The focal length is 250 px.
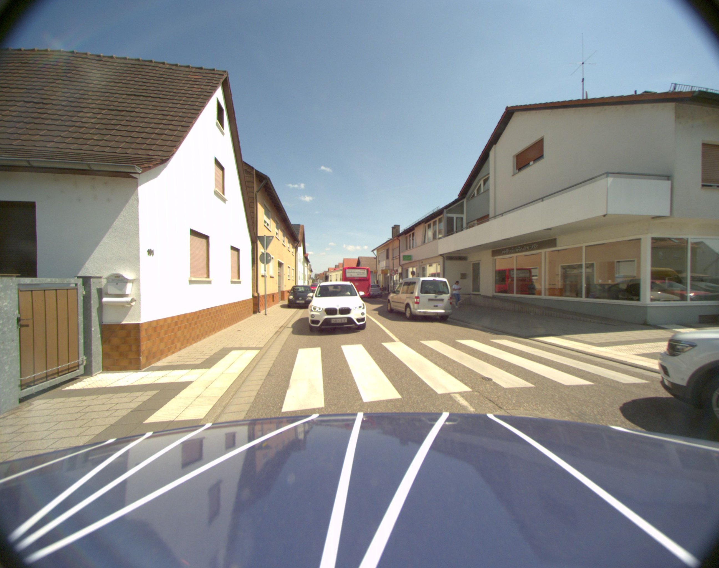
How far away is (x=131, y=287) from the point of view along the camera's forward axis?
14.2 feet

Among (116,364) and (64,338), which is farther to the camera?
(116,364)

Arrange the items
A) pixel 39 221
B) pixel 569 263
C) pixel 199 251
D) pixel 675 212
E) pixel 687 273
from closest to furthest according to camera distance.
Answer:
pixel 39 221 < pixel 199 251 < pixel 675 212 < pixel 687 273 < pixel 569 263

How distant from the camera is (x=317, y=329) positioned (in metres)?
7.34

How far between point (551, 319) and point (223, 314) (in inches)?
496

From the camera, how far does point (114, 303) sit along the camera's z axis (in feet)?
13.9

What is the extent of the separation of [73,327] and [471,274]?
63.6 ft

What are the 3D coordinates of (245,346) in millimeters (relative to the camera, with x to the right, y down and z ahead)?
(-3065, 1588, 6705)

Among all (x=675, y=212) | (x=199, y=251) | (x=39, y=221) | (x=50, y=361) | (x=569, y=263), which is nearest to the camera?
(x=50, y=361)

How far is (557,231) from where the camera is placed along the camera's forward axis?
953 centimetres

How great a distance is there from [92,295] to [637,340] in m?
12.3

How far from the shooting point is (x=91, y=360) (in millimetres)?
4125

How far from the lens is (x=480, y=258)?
16943 mm

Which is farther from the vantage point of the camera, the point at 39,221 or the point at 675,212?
the point at 675,212

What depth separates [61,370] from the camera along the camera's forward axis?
3.75 meters

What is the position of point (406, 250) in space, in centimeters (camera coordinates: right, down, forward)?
(487, -391, 2705)

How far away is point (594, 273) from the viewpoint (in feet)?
46.5

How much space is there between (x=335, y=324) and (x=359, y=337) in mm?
849

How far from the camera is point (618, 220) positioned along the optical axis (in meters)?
7.90

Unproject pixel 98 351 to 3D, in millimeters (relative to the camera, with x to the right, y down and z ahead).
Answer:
(-4388, 1079, 4221)

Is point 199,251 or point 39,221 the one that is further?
point 199,251

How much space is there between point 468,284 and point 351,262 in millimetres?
59172

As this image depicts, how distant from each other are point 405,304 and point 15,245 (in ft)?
33.4
